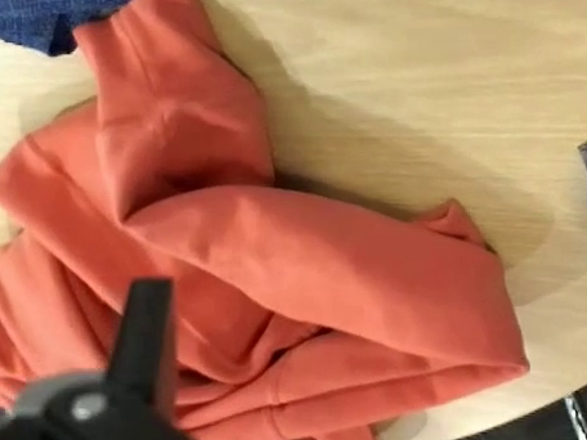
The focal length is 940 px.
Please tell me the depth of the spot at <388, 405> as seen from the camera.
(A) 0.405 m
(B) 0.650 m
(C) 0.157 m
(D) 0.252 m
(B) 0.650 m
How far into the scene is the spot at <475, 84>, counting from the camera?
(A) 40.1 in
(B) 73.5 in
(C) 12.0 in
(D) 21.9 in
(D) 21.9 in
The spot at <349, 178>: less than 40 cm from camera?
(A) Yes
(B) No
(B) No
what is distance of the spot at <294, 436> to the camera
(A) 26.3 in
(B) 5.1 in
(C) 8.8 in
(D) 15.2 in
(A) 26.3 in
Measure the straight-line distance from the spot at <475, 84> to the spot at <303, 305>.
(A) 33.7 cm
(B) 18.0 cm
(B) 18.0 cm
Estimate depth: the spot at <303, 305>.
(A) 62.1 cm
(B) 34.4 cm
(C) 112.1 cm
(A) 62.1 cm
